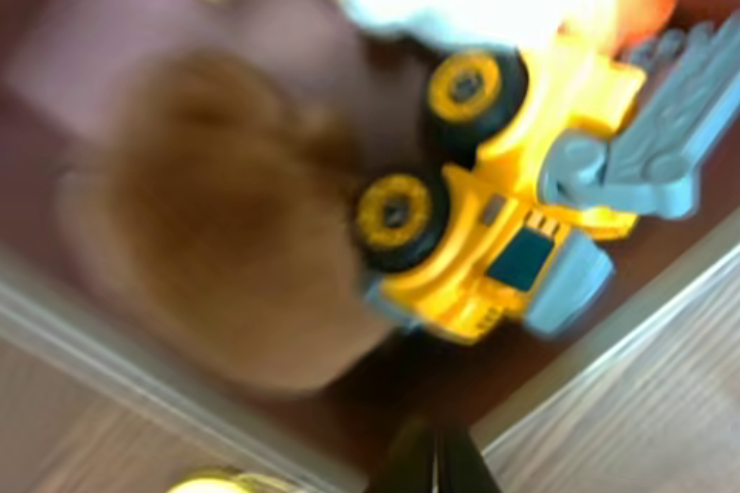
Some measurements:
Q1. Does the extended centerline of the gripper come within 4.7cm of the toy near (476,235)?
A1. yes

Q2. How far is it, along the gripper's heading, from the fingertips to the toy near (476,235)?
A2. 0.060m

